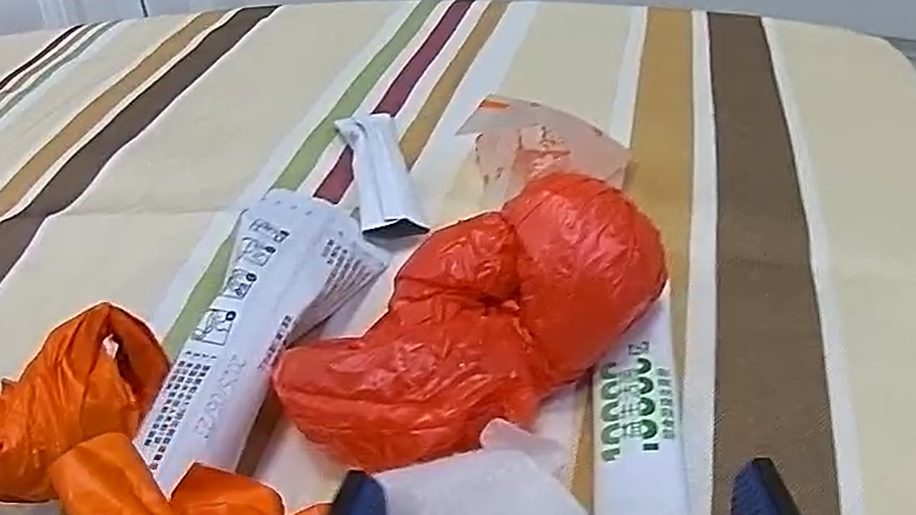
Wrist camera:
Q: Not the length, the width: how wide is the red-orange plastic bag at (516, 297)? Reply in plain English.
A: I'd say 4.5 centimeters.
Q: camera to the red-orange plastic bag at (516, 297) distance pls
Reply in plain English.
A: The depth is 17.0 centimeters.
